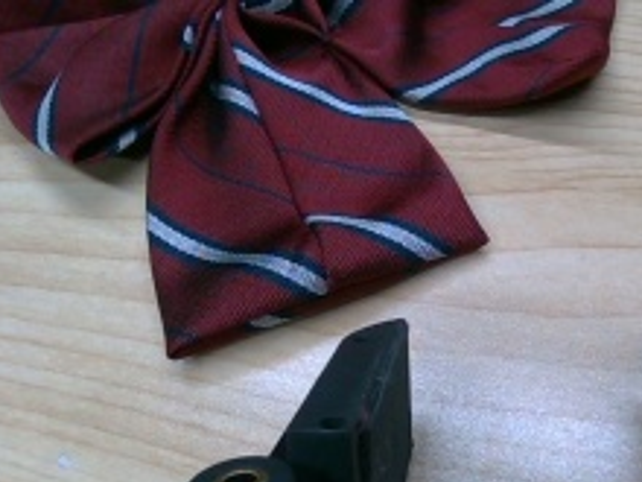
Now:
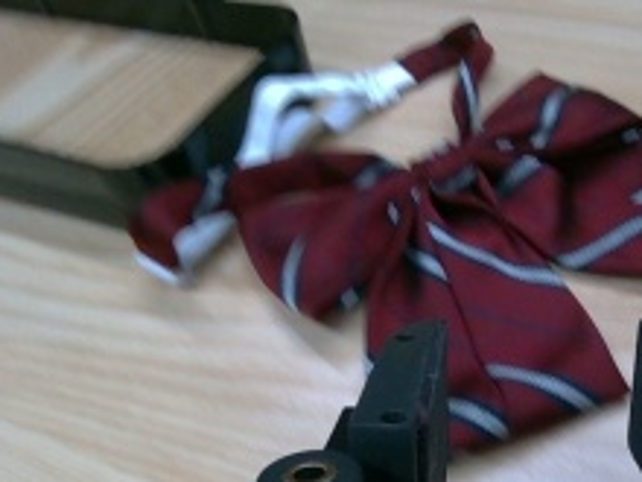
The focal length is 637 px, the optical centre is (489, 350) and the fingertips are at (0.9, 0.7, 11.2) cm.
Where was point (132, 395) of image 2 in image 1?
out of view
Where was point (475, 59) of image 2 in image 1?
out of view
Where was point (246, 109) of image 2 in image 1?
out of view
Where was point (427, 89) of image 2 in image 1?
out of view
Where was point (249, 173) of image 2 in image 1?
out of view
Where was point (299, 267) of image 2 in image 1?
[54, 99]
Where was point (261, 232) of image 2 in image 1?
[11, 64]
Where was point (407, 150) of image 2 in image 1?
out of view
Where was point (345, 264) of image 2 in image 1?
[120, 96]
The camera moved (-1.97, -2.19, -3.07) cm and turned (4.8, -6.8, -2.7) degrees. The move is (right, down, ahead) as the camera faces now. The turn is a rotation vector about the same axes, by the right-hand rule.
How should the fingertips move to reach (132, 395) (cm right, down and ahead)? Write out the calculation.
Same point in image 1: out of view, so can't triangulate
Depth ≈ 17.5 cm
Right of the camera = (x - centre x) · depth / focal length = (132 - 489) · 17.5 / 637 = -9.8 cm
Down from the camera = (y - centre y) · depth / focal length = (395 - 350) · 17.5 / 637 = 1.2 cm
From the fingertips = (right, down, depth) - fingertips = (-9.8, 1.2, 17.5) - (0.9, 0.7, 11.2) = (-10.7, 0.5, 6.3) cm
Between the fingers? no
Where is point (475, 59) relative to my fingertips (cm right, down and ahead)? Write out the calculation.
Same point in image 1: out of view, so can't triangulate
Depth ≈ 24.6 cm
Right of the camera = (x - centre x) · depth / focal length = (475 - 489) · 24.6 / 637 = -0.5 cm
Down from the camera = (y - centre y) · depth / focal length = (59 - 350) · 24.6 / 637 = -11.2 cm
From the fingertips = (right, down, depth) - fingertips = (-0.5, -11.2, 24.6) - (0.9, 0.7, 11.2) = (-1.4, -11.9, 13.4) cm
Between the fingers? no
